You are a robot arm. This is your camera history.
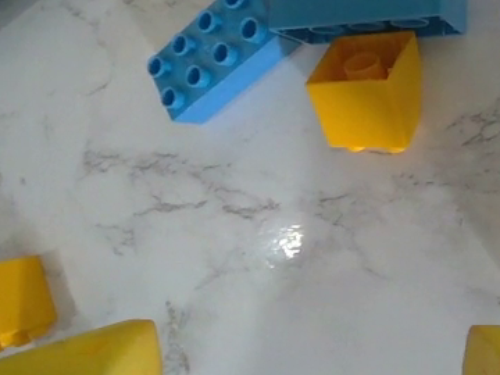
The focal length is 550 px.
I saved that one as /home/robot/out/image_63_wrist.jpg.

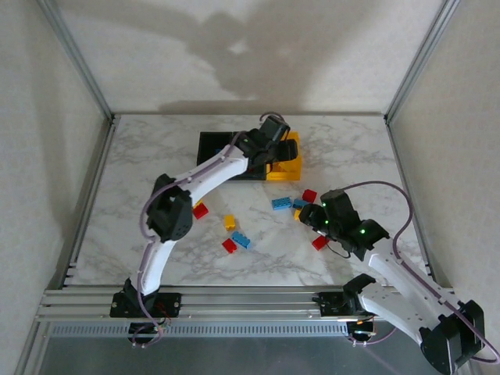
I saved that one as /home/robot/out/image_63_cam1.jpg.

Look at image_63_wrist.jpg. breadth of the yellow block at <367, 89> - 4 centimetres.
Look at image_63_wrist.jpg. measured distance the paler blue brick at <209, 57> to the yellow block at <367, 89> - 8 centimetres.
